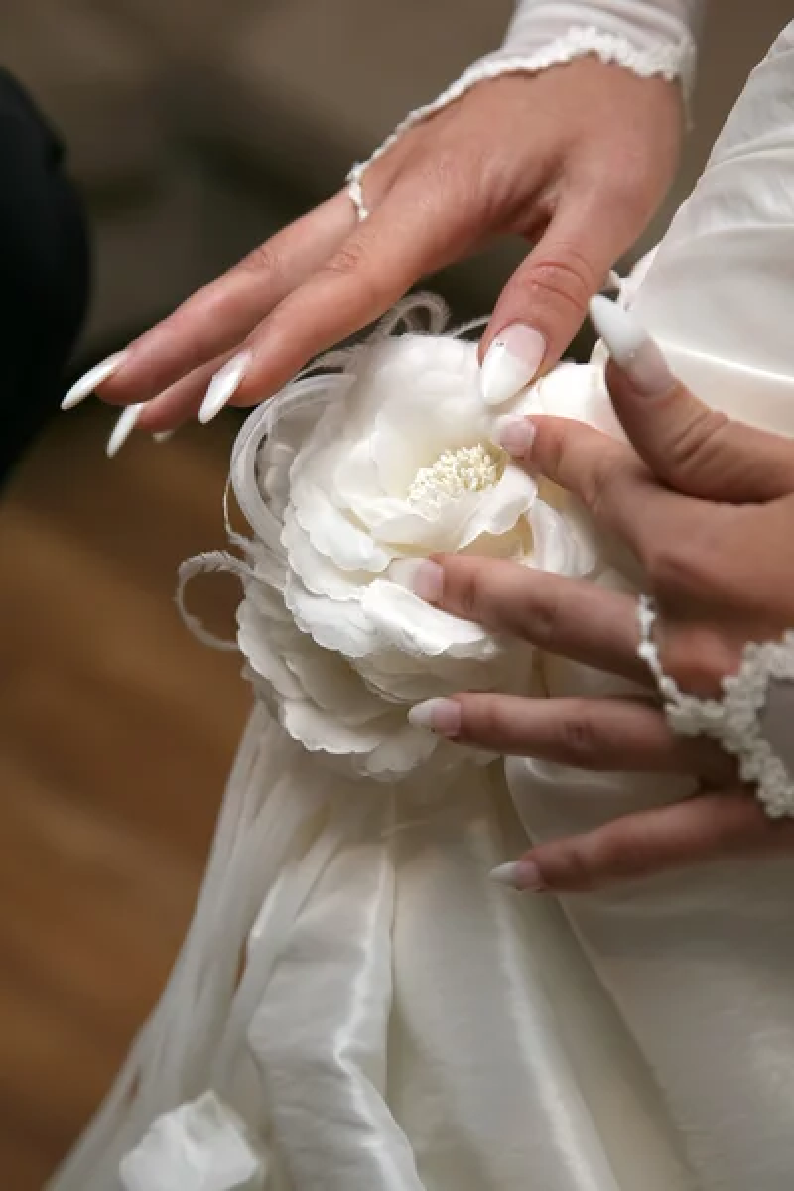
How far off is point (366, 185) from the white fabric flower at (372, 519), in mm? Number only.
142
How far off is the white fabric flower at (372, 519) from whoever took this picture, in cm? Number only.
51.9
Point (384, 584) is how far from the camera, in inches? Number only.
20.3
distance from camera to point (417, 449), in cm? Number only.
52.9
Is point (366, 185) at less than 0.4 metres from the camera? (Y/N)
N
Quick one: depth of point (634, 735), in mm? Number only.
495
